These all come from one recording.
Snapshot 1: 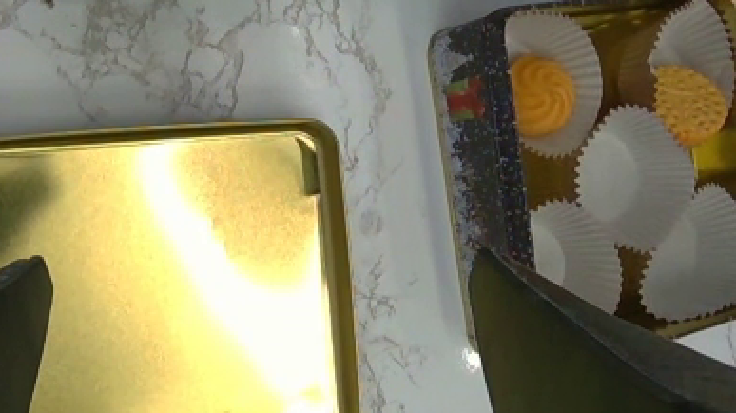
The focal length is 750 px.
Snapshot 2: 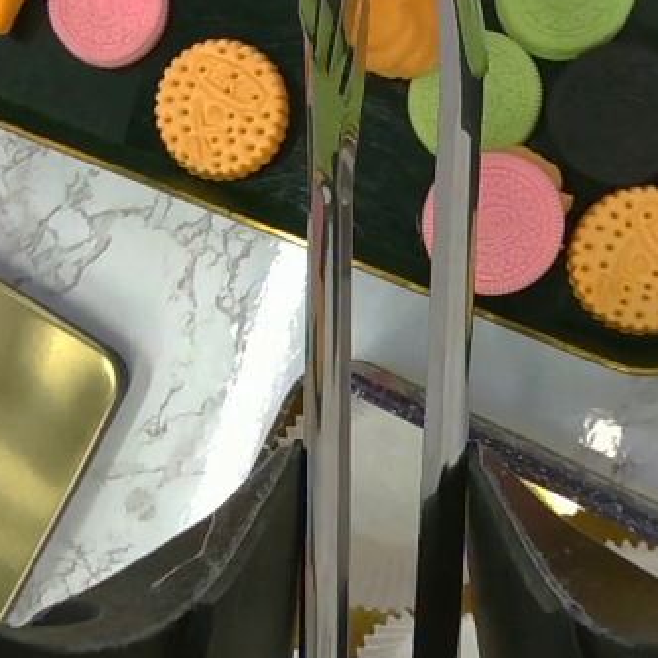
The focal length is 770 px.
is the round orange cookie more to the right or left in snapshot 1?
right
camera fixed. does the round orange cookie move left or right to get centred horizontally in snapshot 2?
right
